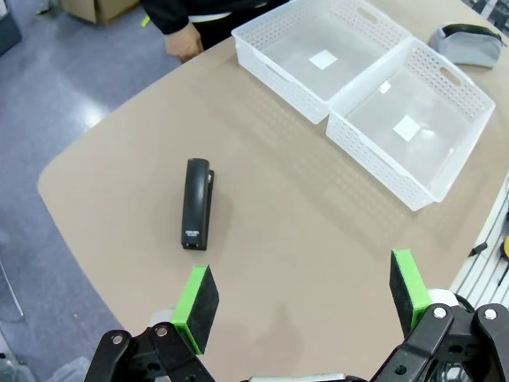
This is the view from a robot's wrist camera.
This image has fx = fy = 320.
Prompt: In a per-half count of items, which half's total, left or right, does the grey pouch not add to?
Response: left

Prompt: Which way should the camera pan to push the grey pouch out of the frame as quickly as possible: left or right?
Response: left

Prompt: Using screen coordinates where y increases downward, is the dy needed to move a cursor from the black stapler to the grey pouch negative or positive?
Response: negative

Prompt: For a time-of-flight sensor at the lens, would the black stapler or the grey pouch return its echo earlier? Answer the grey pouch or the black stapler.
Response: the black stapler

